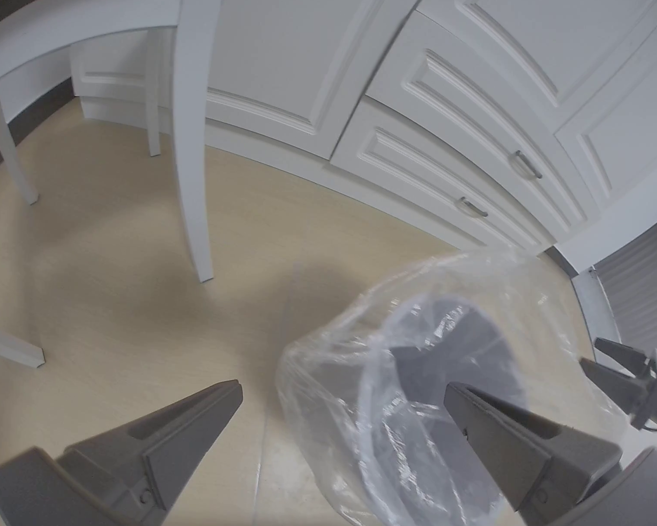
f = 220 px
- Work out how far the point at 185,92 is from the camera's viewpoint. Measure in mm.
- I'd say 123 mm.
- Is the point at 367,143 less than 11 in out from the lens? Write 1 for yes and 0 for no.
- 0
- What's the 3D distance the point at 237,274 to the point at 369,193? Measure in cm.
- roughly 39.7 cm
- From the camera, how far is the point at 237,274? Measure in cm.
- About 38.9 cm.
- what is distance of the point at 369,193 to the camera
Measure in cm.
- 59.0 cm or so.
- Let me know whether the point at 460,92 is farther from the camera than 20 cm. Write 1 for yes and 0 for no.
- 1
